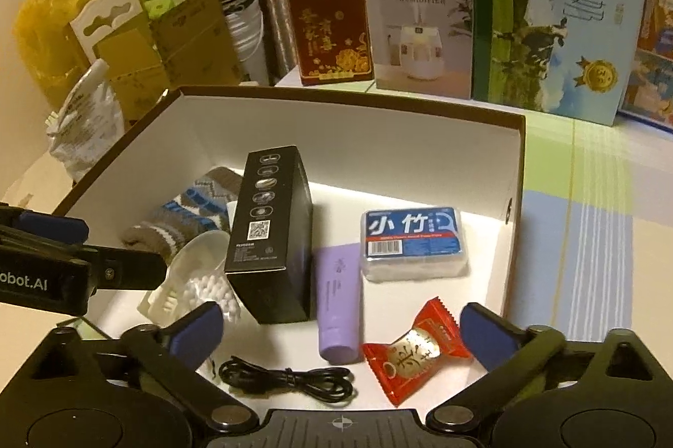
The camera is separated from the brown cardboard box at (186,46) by 987 mm.
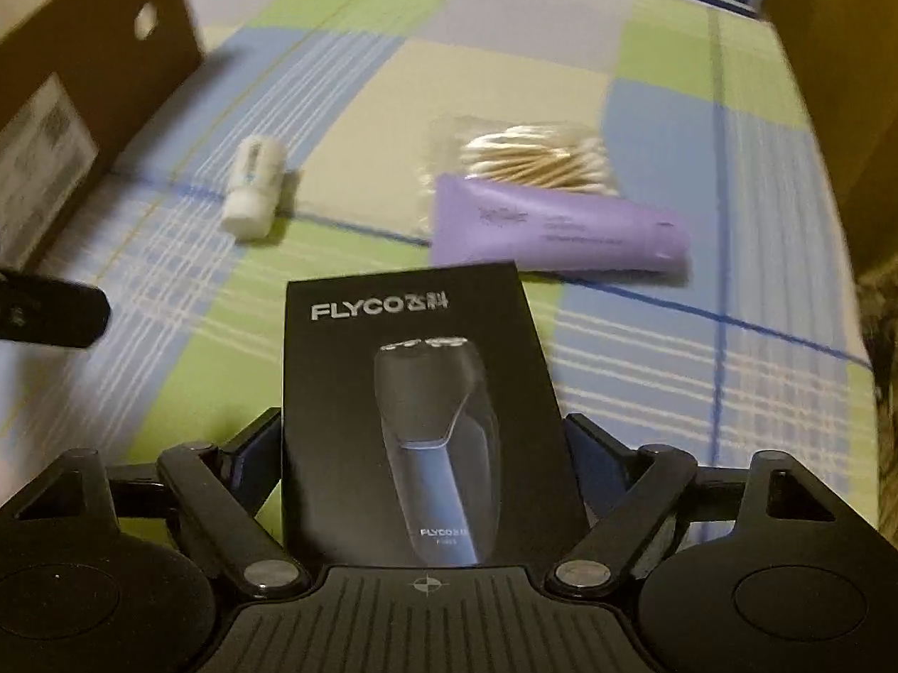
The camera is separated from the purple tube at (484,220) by 225 mm.
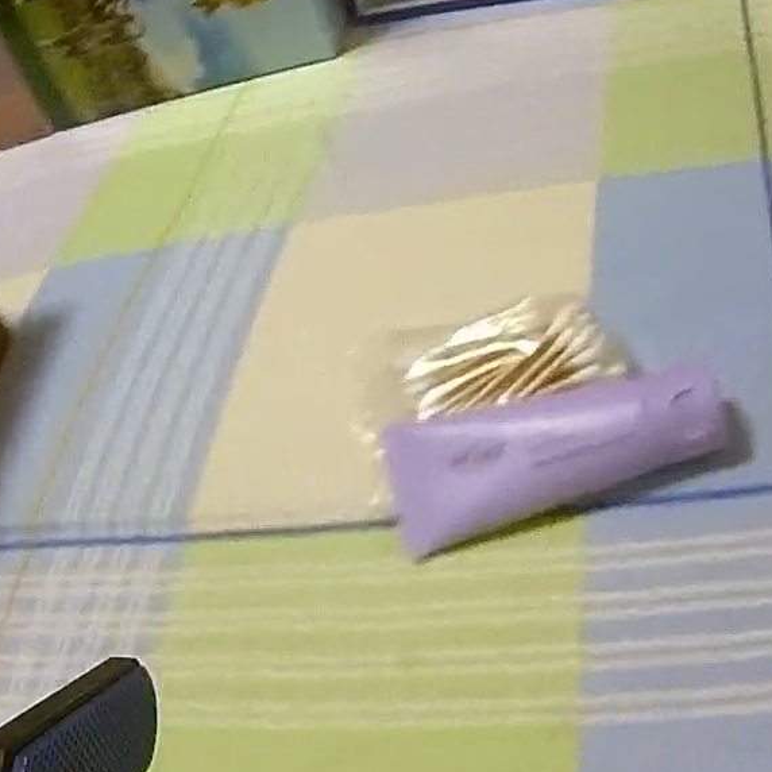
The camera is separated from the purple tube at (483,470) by 324 mm.
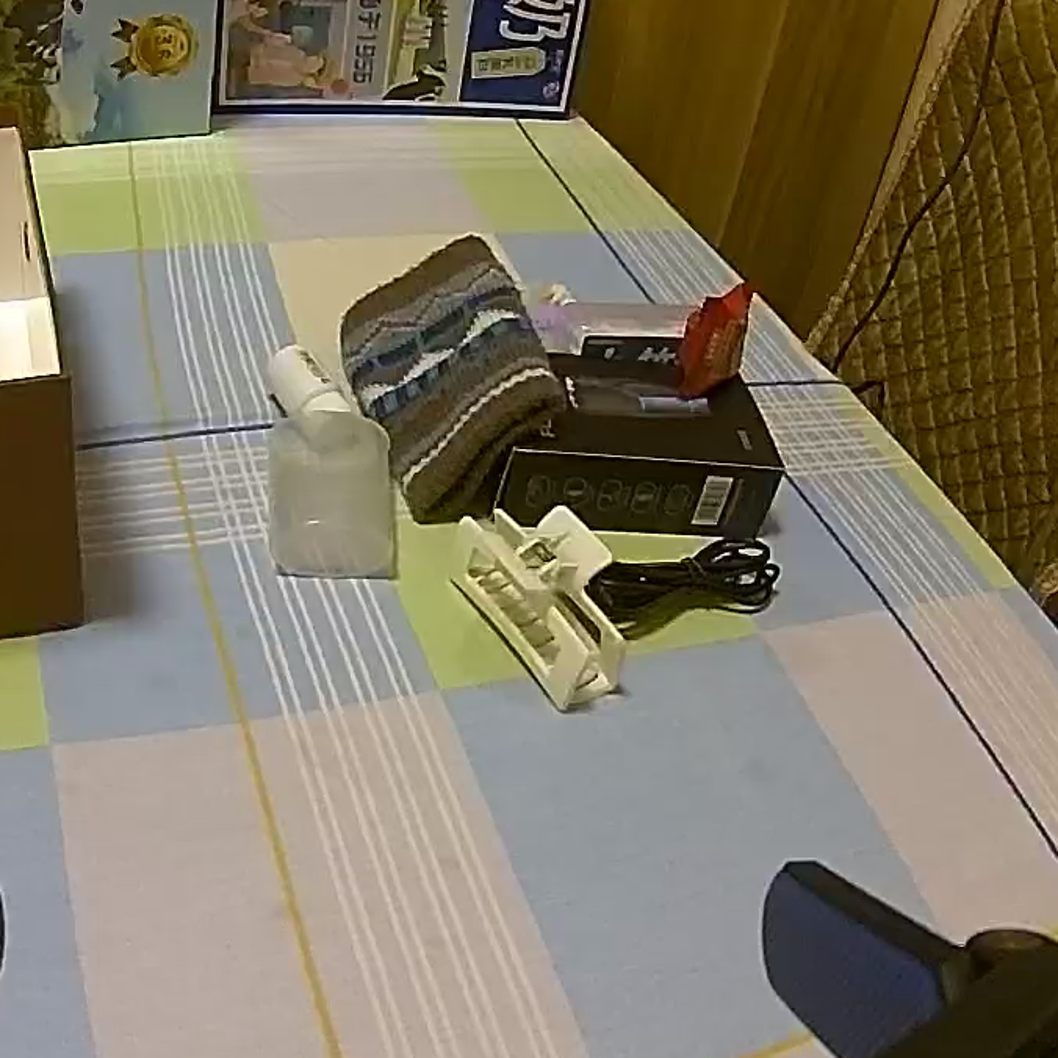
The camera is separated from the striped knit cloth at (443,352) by 536 mm.
